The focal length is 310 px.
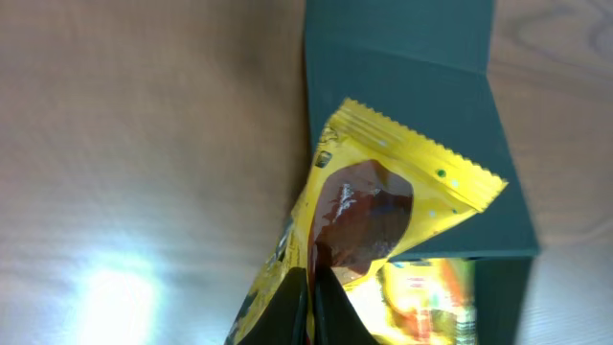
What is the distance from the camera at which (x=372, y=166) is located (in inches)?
3.86

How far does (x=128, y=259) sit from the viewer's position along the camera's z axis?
0.757ft

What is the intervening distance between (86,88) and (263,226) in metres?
0.162

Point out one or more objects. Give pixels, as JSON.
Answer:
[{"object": "yellow snack packet", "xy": [384, 200]}]

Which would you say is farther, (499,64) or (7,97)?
(499,64)

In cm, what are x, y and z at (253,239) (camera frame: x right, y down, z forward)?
(-4.7, 5.6, 26.1)

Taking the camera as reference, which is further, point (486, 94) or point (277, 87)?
point (486, 94)

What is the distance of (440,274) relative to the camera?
0.283 m

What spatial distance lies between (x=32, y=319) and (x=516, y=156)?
0.467m

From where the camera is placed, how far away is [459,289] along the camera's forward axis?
0.291 metres

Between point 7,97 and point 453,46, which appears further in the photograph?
point 453,46

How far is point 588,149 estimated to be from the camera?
15.44 inches

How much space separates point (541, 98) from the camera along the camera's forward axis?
0.354 m

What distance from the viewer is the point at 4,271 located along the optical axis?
206 millimetres

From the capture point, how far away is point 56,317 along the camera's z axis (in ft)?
0.720

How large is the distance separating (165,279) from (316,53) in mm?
216

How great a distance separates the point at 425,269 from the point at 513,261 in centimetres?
7.5

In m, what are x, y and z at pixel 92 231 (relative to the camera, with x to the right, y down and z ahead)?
(-0.155, 0.042, 0.221)
